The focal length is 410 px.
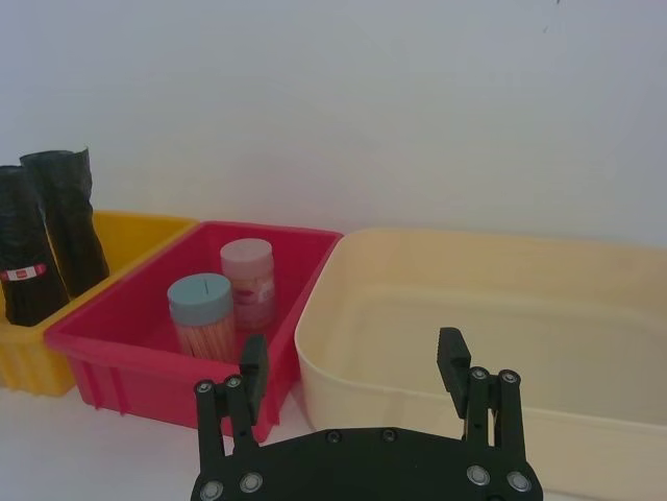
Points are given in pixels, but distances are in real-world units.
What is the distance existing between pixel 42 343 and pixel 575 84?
0.55 metres

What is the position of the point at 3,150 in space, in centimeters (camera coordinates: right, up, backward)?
(-50.0, 15.0, -61.7)

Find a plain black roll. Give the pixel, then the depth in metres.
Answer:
(64,223), 0.426 metres

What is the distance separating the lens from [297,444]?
110mm

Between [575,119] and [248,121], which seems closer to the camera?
[575,119]

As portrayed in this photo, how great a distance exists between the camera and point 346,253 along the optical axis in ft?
1.47

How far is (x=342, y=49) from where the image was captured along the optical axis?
0.46 meters

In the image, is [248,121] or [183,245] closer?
[183,245]

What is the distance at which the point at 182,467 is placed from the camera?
0.919 feet

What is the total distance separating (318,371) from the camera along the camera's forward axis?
0.25 metres

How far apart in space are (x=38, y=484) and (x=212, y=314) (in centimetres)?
15.3

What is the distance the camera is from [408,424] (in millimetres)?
241

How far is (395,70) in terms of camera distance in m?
0.46

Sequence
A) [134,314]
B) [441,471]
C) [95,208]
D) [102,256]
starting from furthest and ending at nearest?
[95,208], [102,256], [134,314], [441,471]

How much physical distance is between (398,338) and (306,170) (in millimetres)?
241

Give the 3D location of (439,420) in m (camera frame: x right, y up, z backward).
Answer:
(0.060, -0.097, -0.232)

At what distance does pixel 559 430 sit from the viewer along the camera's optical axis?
22.1cm
